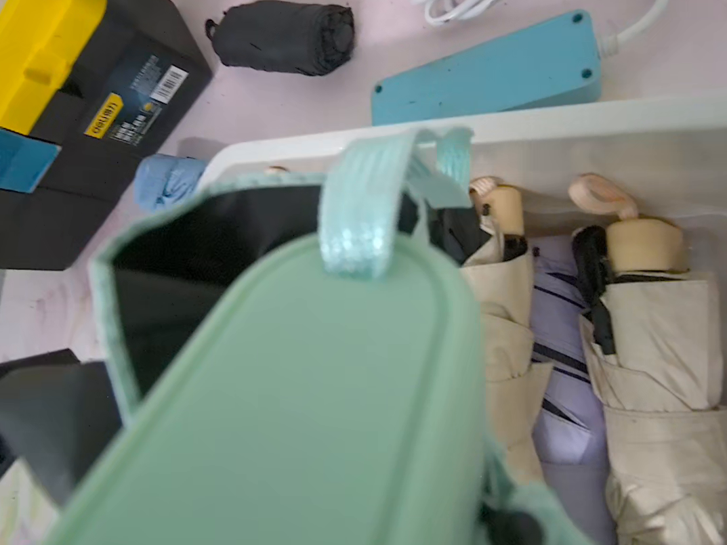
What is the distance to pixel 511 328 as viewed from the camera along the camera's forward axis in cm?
21.5

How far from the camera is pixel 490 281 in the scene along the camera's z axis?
212 mm

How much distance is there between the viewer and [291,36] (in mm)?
372

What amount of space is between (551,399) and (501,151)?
0.14m

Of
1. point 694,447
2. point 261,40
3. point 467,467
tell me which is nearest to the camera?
point 467,467

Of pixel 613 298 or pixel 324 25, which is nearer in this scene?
pixel 613 298

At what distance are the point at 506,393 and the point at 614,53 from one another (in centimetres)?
20.9

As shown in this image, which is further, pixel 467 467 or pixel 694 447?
pixel 694 447

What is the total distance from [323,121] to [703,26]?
0.945ft

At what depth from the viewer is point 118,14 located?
384mm

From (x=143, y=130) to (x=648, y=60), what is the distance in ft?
1.58

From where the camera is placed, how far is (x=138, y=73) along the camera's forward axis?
0.44 meters

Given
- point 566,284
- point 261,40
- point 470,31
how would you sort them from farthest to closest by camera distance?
point 261,40 > point 470,31 > point 566,284

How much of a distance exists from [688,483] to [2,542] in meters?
0.77

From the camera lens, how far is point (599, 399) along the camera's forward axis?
0.776 feet

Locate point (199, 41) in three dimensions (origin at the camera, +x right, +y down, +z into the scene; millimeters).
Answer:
(-188, -249, 509)

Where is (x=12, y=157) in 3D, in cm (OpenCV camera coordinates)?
(-32.8, -10.3, 43.2)

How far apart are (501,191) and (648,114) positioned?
83 mm

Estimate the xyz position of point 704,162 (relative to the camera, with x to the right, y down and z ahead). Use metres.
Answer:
(0.127, -0.038, 0.161)

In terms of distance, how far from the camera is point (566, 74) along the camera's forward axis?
0.880ft

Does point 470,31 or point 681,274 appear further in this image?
point 470,31

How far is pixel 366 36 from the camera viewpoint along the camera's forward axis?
388 millimetres

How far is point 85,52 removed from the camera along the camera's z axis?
39.1cm
